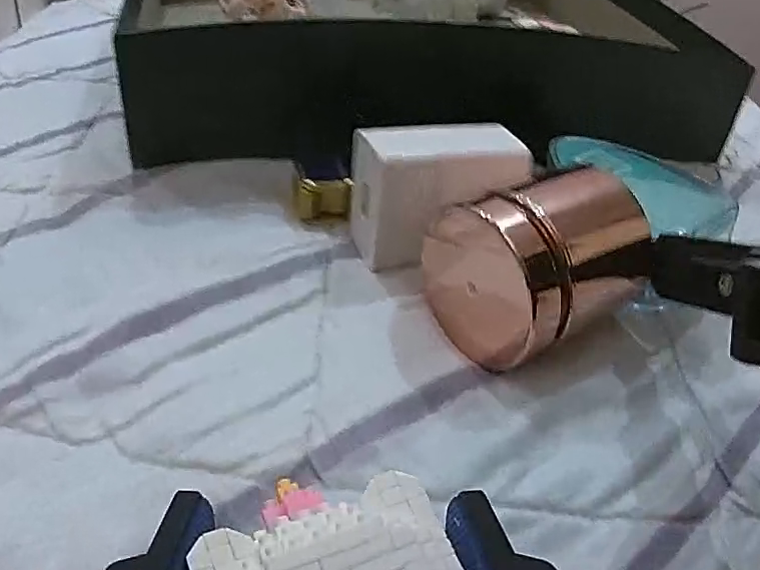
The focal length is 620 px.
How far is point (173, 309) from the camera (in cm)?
16.7
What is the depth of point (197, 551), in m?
0.097
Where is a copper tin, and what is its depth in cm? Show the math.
Position in the image: (508, 288)
Endpoints: (497, 193), (576, 327)
Apparent size = √((576 − 497)² + (327 − 193)²) = 156 px
Physical size ≈ 3.9 cm
Distance = focal length × physical size / apparent size = 620 × 3.9 / 156 = 15.5 cm
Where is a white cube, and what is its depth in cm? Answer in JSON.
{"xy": [408, 174], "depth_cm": 16.5}
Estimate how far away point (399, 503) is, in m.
0.108
